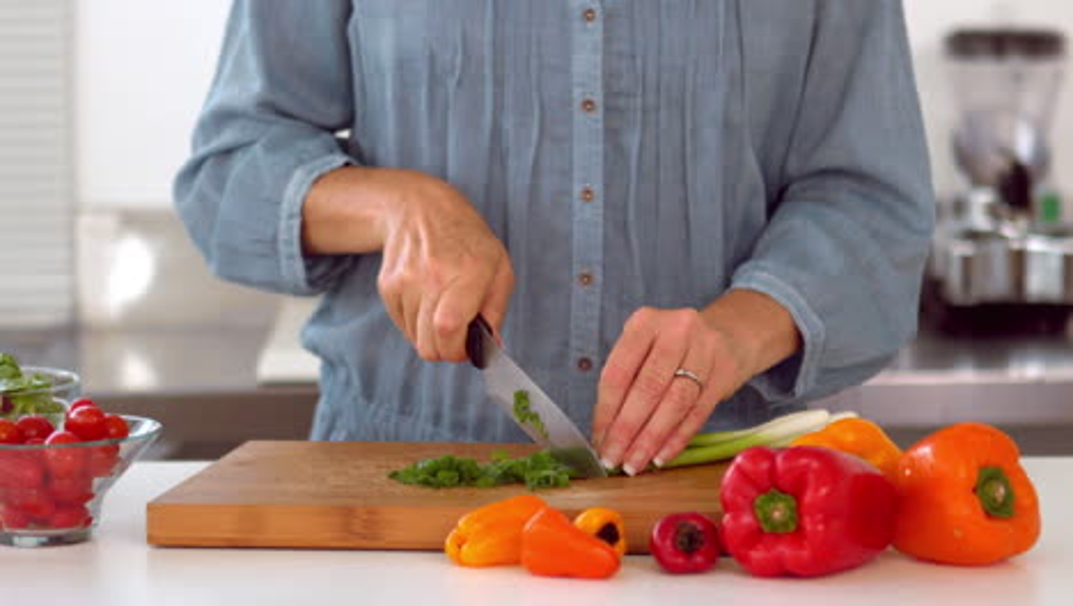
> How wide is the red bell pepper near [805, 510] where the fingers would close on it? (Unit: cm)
10.3 cm
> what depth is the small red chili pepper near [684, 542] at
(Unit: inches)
59.2 in
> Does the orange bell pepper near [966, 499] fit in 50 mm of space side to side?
no
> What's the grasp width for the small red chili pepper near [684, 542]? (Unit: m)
0.041 m
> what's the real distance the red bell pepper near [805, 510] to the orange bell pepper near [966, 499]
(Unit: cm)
10.3 cm
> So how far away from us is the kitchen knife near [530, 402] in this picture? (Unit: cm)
169.7 cm
